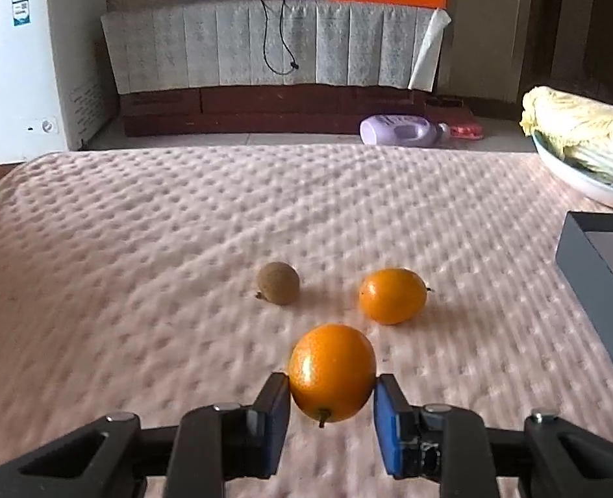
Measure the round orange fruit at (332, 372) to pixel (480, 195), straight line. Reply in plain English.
The distance is about 32.0 cm.
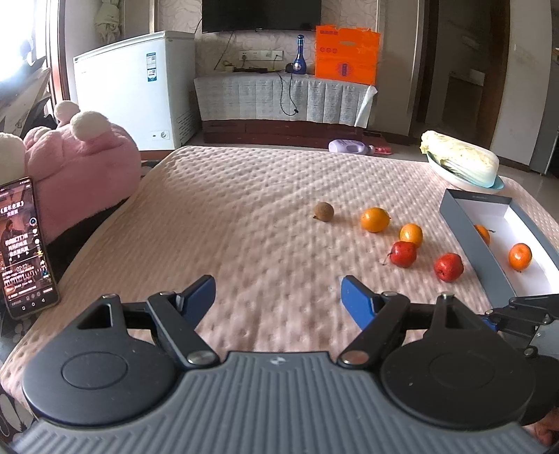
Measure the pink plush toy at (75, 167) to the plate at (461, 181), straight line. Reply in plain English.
The distance is about 63.6 cm.
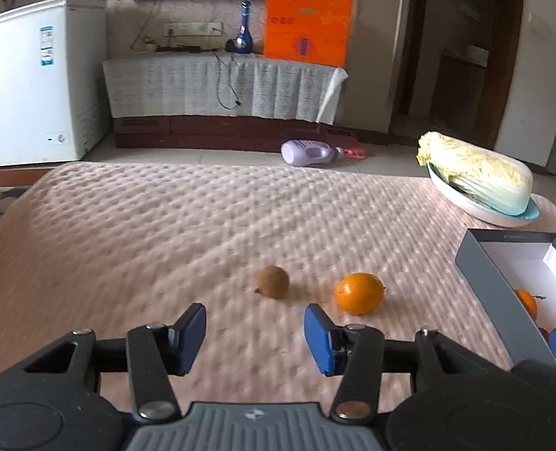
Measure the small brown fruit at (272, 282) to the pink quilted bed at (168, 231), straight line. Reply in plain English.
The distance is about 12.7 cm.
